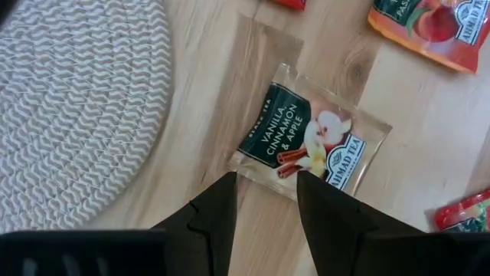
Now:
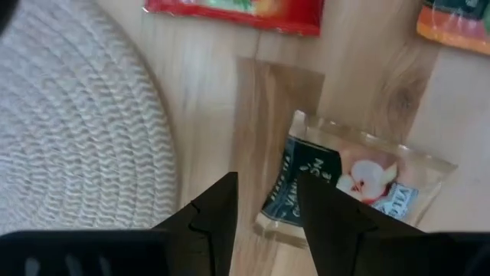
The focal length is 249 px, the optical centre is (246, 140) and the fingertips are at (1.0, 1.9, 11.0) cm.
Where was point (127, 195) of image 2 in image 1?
[113, 111]
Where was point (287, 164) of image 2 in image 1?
[267, 106]
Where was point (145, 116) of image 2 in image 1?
[154, 37]
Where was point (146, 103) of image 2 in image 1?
[157, 27]
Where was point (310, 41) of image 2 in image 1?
[296, 15]
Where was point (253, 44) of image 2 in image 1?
[253, 8]
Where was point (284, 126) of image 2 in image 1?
[269, 75]
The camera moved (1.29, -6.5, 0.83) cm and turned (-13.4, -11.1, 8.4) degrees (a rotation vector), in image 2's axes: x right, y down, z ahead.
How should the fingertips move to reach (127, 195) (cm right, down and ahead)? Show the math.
In image 1: (113, 111)
Lens distortion: small
Corrected for the turn = (113, 111) rotated by (13.4, 11.1, -8.4) degrees = (159, 70)
Disparity in y = 70 - 195 = -125 px
Pixels from centre = 70 - 140 = -70 px
Depth = (focal length * move down - pixels from centre * move ahead) / disparity = (249 * (-6.5) - (-70) * 0.83) / (-125) = (-1618.5 - (-58.1)) / (-125) = -1560.4 / (-125) = 12.5 cm
Right of the camera = (x - centre x) * depth / focal length = (127 - 246) * 12.5 / 249 = -6.0 cm
Down from the camera = (y - centre y) * depth / focal length = (195 - 140) * 12.5 / 249 = 2.8 cm
From the fingertips = (right, down, depth) - fingertips = (-6.0, 2.8, 12.5) - (1.0, 1.9, 11.0) = (-7.0, 0.9, 1.5) cm
Between the fingers? no
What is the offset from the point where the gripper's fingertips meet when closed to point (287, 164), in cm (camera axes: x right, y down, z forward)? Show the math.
In image 1: (267, 106)
Lens distortion: small
Corrected for the turn = (267, 106) rotated by (13.4, 11.1, -8.4) degrees = (310, 34)
Disparity in y = 34 - 164 = -130 px
Pixels from centre = 34 - 140 = -106 px
Depth = (focal length * move down - pixels from centre * move ahead) / disparity = (249 * (-6.5) - (-106) * 0.83) / (-130) = (-1618.5 - (-87.98)) / (-130) = -1530.52 / (-130) = 11.8 cm
Right of the camera = (x - centre x) * depth / focal length = (287 - 246) * 11.8 / 249 = 1.9 cm
Down from the camera = (y - centre y) * depth / focal length = (164 - 140) * 11.8 / 249 = 1.1 cm
From the fingertips = (right, down, depth) - fingertips = (1.9, 1.1, 11.8) - (1.0, 1.9, 11.0) = (0.9, -0.8, 0.8) cm
Between the fingers? maybe
